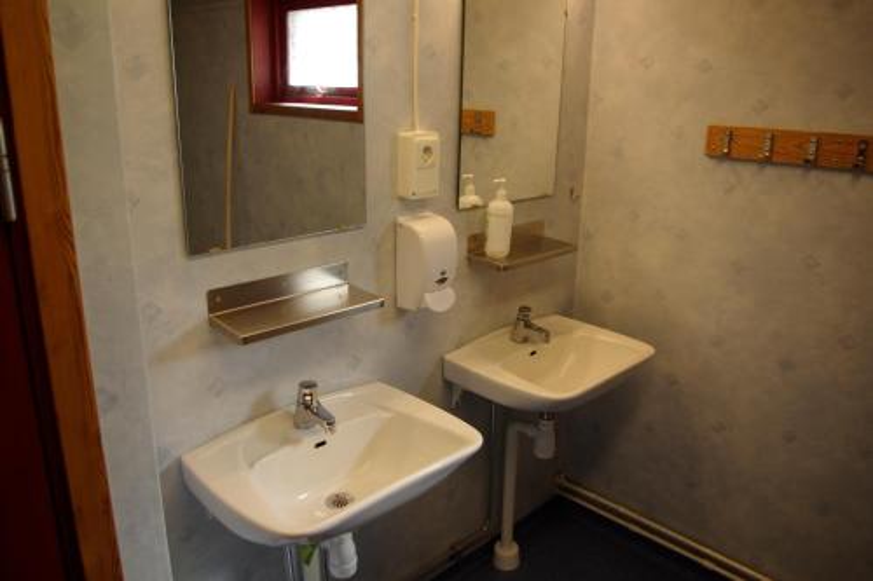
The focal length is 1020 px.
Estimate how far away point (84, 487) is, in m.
1.705
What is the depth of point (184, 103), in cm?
210.6
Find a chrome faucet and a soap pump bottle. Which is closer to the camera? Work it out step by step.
Chrome faucet: pixel (311, 409), depth ≈ 233.8 cm
Soap pump bottle: pixel (498, 222), depth ≈ 275.2 cm
Comparison: 233.8 < 275.2
Closer: chrome faucet
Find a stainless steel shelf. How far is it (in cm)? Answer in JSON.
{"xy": [287, 302], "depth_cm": 236.0}
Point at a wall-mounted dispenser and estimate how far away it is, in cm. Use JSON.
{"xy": [425, 262], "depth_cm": 253.4}
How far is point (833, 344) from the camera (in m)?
2.719
